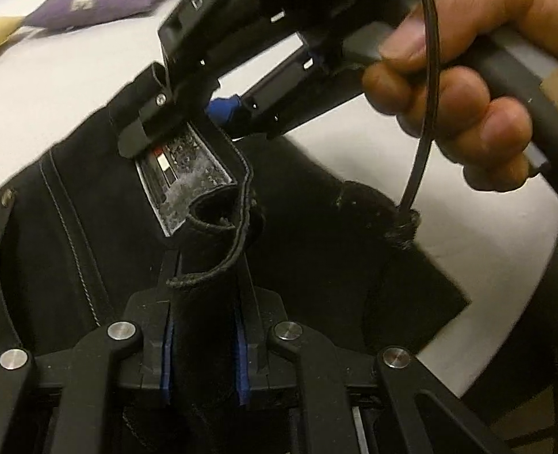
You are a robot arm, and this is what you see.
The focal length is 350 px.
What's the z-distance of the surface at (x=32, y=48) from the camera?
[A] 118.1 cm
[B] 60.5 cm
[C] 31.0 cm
B
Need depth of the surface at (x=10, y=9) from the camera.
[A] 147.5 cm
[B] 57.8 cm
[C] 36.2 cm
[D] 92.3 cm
D
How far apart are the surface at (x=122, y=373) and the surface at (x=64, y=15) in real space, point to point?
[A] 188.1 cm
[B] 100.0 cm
B
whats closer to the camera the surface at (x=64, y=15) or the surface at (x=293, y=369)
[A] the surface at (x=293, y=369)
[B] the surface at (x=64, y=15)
A
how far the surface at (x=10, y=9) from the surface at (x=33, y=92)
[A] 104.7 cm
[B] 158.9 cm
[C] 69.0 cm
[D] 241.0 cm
A
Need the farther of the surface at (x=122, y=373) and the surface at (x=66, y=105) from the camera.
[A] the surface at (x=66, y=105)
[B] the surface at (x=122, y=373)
A
